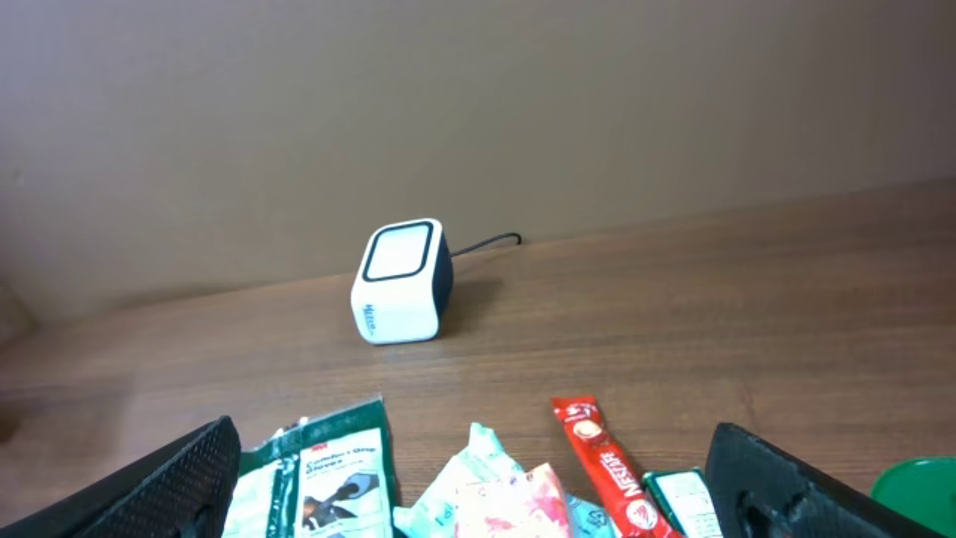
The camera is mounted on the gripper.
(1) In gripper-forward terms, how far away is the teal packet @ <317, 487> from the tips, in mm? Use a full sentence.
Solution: Along the tool axis, the teal packet @ <317, 487> sits beyond the tool tip by 161 mm.
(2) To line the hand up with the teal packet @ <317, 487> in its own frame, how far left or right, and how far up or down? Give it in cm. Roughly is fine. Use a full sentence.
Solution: Aligning the claw with the teal packet @ <317, 487> in the tool frame takes 11 cm left and 20 cm down.
